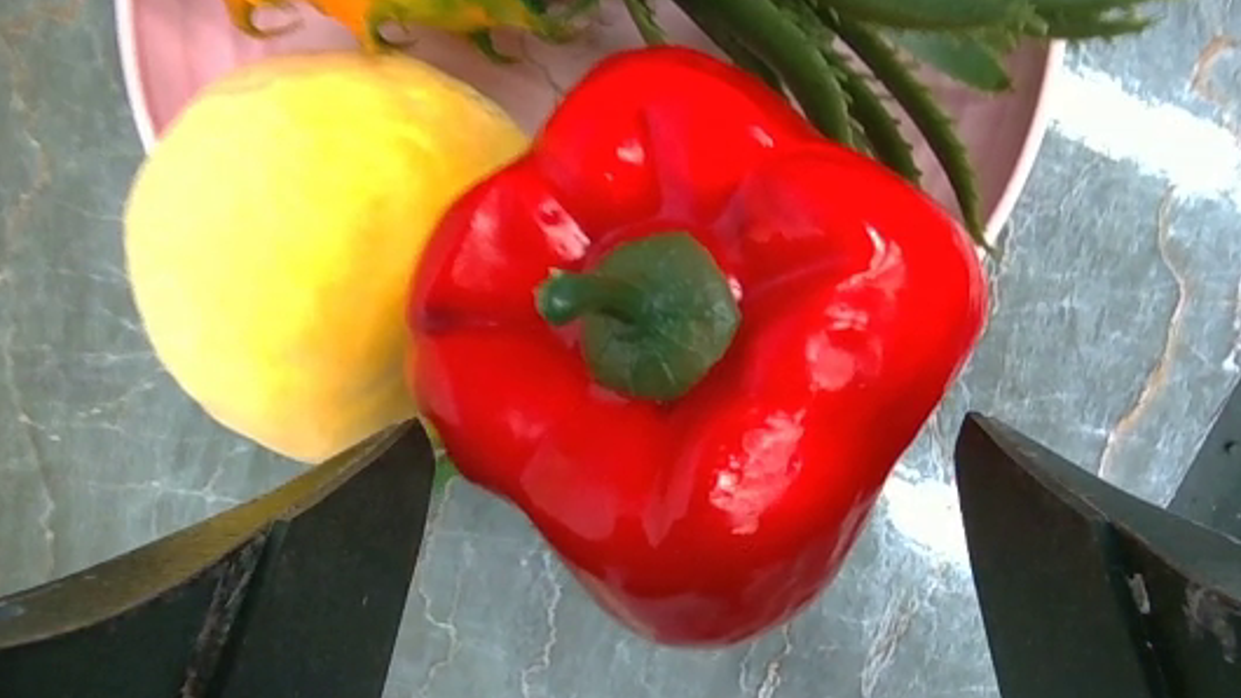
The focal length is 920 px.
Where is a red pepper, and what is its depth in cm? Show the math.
Location: (696, 319)
Edge pixels: (466, 198), (882, 482)
Size in the image = √((882 − 466)² + (482 − 198)²) = 504 px
Real size ≈ 6.5 cm
Depth = focal length × real size / size in the image = 920 × 6.5 / 504 = 11.9 cm
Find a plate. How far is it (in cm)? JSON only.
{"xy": [181, 43], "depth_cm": 20.8}
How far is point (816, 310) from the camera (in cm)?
10.6
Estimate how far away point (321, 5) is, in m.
0.150
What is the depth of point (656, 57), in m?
0.121
